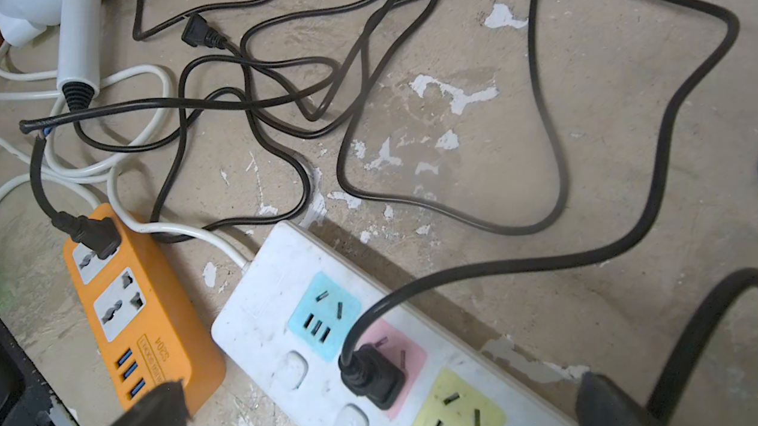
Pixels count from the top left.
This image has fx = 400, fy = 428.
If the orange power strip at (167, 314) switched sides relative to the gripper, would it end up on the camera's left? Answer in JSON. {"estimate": "no"}
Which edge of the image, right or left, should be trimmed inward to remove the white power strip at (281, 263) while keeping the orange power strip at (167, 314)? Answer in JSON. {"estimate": "right"}
